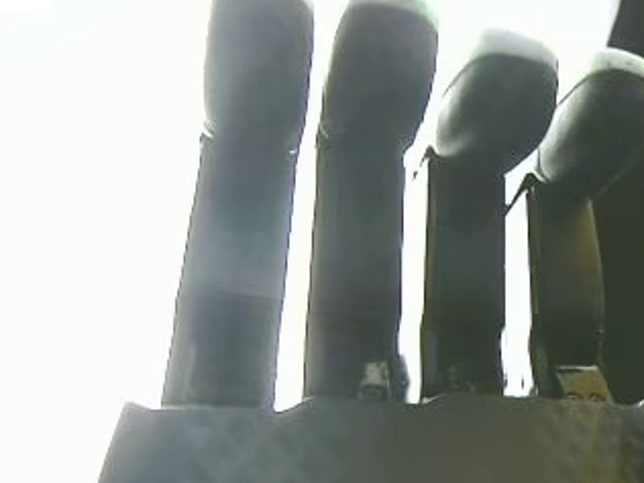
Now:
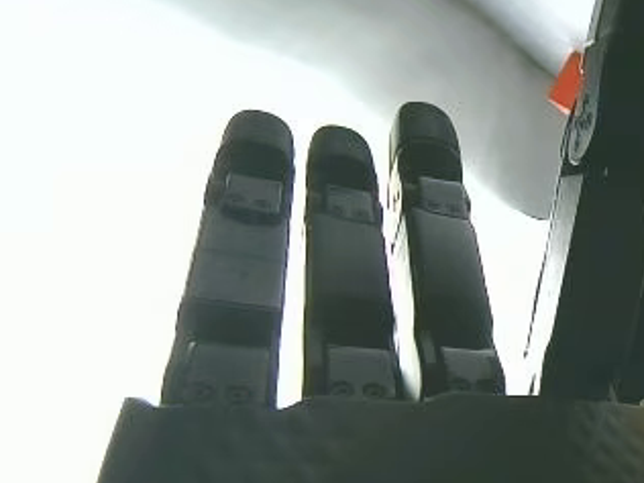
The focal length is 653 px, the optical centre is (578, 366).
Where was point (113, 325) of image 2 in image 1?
[62, 107]
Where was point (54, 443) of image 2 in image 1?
[42, 236]
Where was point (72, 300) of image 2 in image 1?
[13, 83]
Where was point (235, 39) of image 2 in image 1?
out of view
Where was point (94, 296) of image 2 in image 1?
[35, 77]
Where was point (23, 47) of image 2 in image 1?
out of view
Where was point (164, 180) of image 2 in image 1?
out of view
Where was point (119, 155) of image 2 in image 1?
out of view
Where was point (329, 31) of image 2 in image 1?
out of view
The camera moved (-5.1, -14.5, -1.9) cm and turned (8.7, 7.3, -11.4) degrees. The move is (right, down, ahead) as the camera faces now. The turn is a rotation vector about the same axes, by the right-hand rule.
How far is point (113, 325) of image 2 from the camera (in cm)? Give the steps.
Match in image 1: (62, 107)
Lens distortion: too large to triangulate
Depth: about 38.8 cm
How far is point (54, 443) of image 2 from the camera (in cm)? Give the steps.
Match in image 1: (42, 236)
Lens distortion: too large to triangulate
Depth: about 38.6 cm
